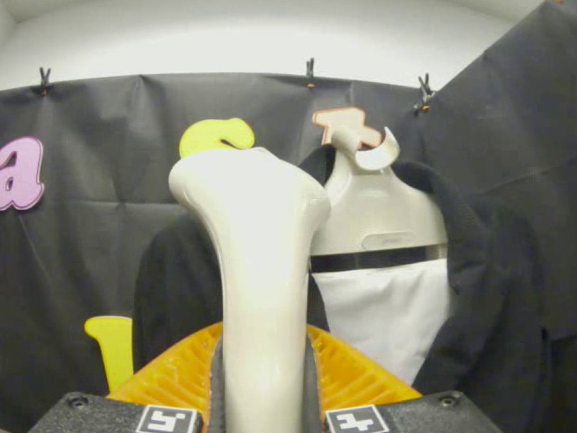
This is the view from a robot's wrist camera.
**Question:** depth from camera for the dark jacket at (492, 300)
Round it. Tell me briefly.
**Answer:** 8 inches.

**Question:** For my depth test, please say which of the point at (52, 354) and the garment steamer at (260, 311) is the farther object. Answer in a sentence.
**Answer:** The point at (52, 354) is more distant.

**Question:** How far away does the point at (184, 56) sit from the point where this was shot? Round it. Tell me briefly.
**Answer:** Maybe 34 inches.

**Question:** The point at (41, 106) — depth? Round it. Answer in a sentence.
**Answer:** The camera is 25 inches from the point at (41, 106).

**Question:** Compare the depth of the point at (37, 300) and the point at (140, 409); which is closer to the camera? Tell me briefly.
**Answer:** The point at (140, 409), by the look of it.

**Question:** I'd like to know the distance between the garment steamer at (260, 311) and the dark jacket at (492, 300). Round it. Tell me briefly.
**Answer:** Around 8 inches, point to point.

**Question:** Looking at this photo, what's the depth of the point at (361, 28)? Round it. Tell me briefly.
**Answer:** About 42 inches from the camera.

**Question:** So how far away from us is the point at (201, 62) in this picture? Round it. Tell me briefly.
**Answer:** Approximately 34 inches.

